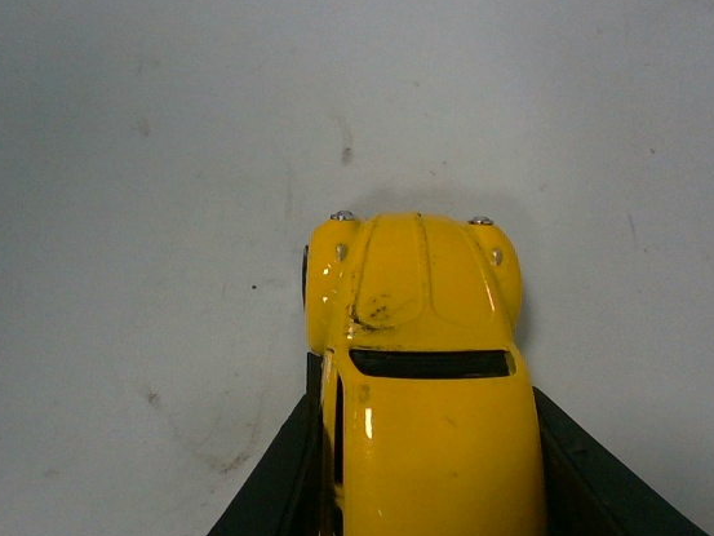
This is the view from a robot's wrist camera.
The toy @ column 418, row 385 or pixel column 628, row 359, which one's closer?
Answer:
It's the toy @ column 418, row 385.
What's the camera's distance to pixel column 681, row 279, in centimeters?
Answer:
Close to 14.7 cm.
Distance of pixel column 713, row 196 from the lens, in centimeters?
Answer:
The camera is 15.9 cm from pixel column 713, row 196.
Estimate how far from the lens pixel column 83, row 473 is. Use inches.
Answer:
About 4.4 in.
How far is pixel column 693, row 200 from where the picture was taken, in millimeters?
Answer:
Roughly 157 mm from the viewpoint.
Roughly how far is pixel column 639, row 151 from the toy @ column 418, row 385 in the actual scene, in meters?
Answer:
Roughly 0.123 m in a straight line.
